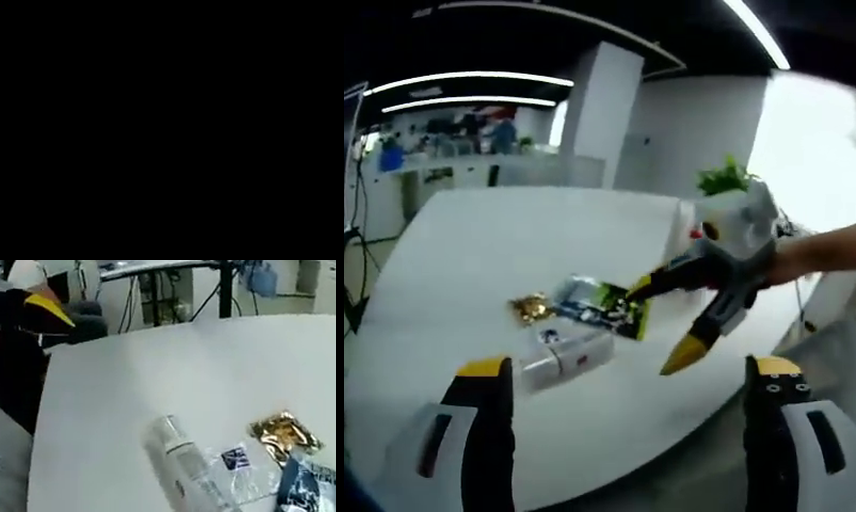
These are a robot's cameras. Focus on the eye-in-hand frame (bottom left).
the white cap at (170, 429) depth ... 22.2 cm
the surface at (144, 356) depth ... 39.4 cm
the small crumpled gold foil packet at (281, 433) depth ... 24.4 cm
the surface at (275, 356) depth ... 37.9 cm
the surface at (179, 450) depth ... 20.1 cm
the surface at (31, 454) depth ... 24.1 cm
